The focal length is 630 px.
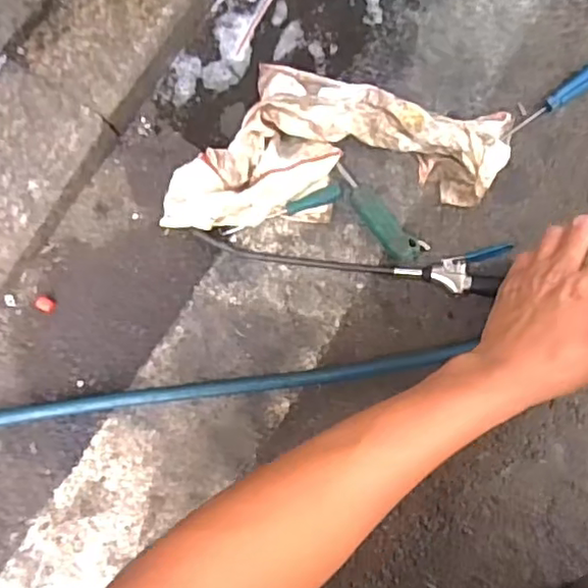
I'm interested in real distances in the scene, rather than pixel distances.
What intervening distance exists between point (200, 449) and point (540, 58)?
0.57 metres

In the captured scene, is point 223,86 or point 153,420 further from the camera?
point 223,86

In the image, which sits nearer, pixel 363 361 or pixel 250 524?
pixel 250 524

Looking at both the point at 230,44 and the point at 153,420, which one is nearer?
the point at 153,420

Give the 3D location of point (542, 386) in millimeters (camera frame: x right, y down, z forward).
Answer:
(168, 63, 398)

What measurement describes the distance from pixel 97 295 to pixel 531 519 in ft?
1.67

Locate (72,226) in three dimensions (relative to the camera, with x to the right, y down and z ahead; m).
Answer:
(-0.225, -0.067, 0.727)

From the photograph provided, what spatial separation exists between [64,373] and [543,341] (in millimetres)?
496

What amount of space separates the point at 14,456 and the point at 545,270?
553mm

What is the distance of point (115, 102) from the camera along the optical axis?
0.71 meters

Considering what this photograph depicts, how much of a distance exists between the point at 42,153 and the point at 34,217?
6.5cm

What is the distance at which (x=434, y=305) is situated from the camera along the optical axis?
660 mm

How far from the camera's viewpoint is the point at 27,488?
2.223 ft

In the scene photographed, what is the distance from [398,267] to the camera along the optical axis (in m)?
0.66

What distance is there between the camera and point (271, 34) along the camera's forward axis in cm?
74.6

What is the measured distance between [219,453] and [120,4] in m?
0.48

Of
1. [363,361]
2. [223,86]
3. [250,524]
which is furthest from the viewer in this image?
[223,86]

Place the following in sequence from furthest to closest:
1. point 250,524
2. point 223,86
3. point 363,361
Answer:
point 223,86 > point 363,361 > point 250,524

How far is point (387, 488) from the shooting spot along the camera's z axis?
1.215ft

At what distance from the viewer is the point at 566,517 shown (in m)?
0.60

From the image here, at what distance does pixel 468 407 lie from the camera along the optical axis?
1.279 ft

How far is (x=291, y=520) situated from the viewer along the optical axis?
0.34 metres

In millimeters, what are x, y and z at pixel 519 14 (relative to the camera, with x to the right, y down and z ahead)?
(264, -320, 718)
